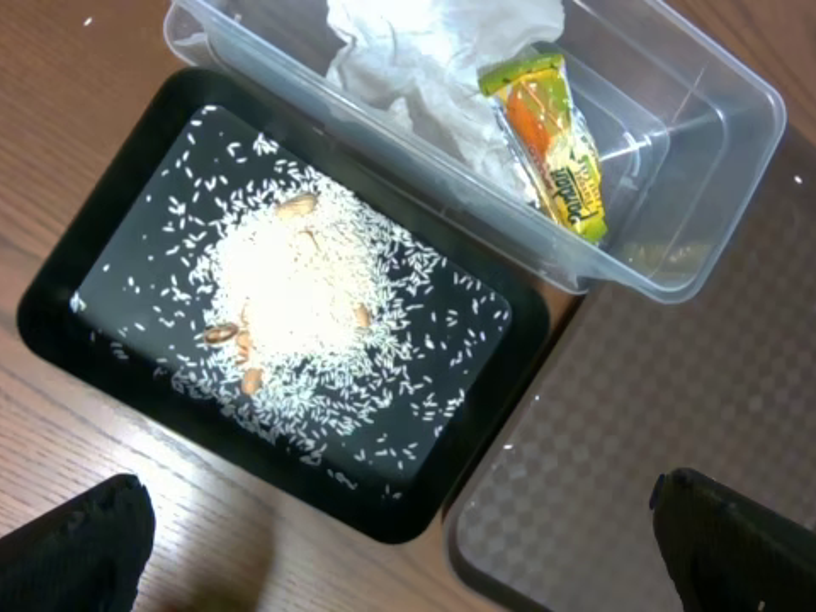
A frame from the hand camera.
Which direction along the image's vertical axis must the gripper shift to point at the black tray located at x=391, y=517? down
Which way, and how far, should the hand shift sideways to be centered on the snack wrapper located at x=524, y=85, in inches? right: 3.0
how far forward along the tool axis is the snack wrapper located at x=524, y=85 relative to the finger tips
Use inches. 11.2
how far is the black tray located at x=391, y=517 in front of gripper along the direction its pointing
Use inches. 7.9
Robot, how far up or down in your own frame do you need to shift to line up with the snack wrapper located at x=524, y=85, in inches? up: 1.8
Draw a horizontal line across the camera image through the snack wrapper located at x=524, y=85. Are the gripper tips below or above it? below
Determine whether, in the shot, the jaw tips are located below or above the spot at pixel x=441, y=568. above
